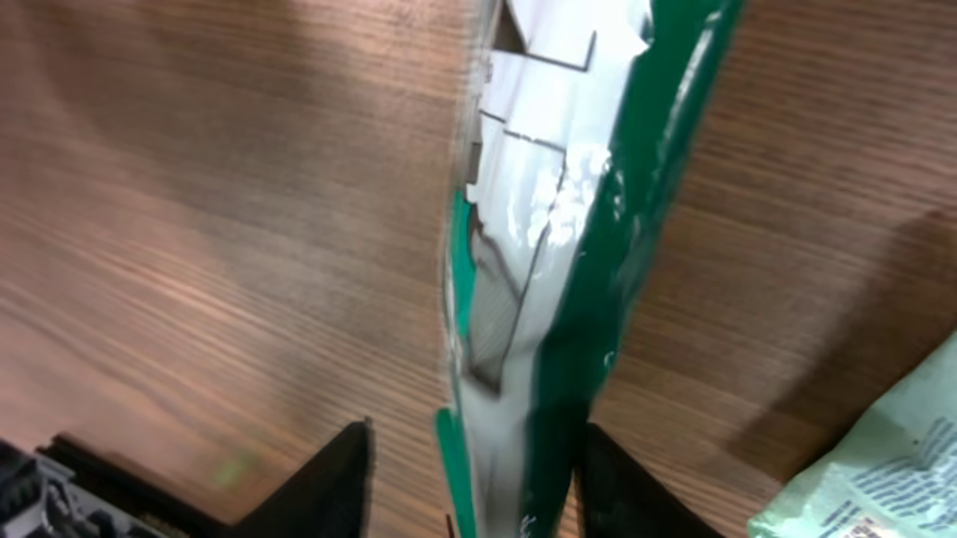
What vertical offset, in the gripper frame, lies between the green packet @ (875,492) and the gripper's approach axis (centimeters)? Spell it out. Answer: Down: six centimetres.
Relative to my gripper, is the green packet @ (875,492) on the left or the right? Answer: Right.
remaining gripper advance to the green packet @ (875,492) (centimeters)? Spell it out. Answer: Four centimetres.
